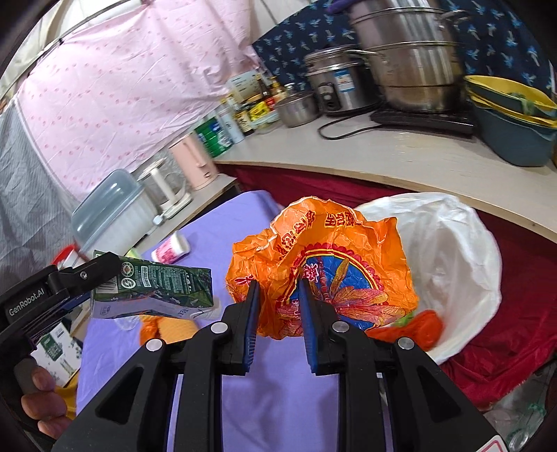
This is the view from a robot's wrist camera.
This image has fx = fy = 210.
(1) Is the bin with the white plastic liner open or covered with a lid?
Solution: Open
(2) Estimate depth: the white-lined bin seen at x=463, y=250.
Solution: 7.8 in
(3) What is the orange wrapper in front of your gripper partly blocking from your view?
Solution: The white-lined bin
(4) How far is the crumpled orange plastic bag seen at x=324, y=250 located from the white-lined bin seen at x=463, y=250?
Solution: 8.6 in
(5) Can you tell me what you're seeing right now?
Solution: I see a cluttered kitchen with a crumpled orange wrapper in front of my gripper, a purple-blue covered table, a bin lined with white plastic, and a counter holding metal pots and bottles.
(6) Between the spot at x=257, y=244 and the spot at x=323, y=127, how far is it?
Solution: 24.8 in
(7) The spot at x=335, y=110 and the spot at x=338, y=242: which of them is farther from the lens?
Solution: the spot at x=335, y=110
